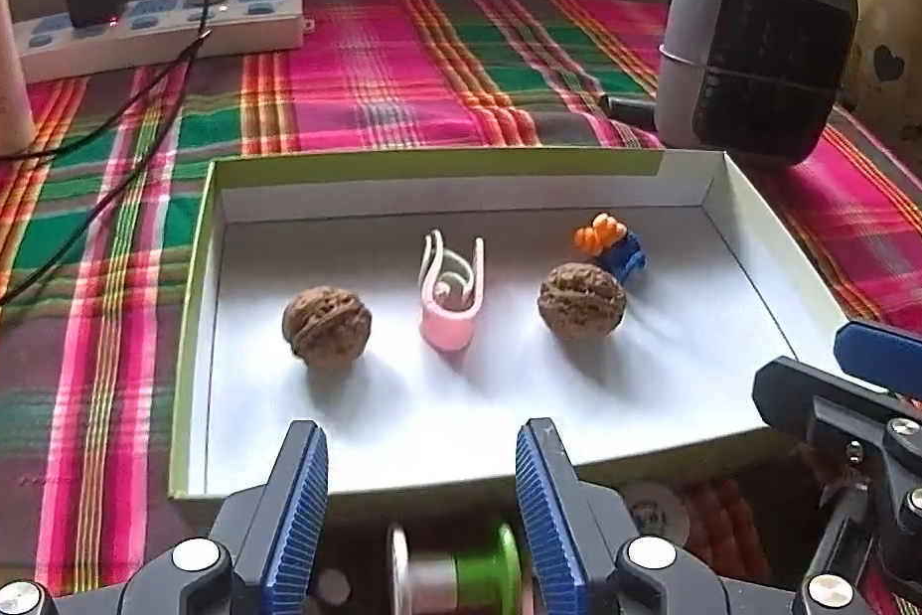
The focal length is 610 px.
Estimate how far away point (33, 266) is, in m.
0.234
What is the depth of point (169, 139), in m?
0.310
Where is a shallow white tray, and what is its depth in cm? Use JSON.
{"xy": [726, 293], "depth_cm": 25.2}
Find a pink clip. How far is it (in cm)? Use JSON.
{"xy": [450, 284], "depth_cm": 22.7}
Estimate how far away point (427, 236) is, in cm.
26.1
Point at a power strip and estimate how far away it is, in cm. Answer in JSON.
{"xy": [257, 20], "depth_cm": 37.4}
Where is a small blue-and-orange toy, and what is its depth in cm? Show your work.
Position in the image: (605, 239)
Edges: (588, 224), (635, 271)
Apparent size = √((635 - 588)² + (271 - 224)²) = 66 px
Real size ≈ 2.8 cm
Depth = focal length · real size / apparent size = 610 · 2.8 / 66 = 25.9 cm
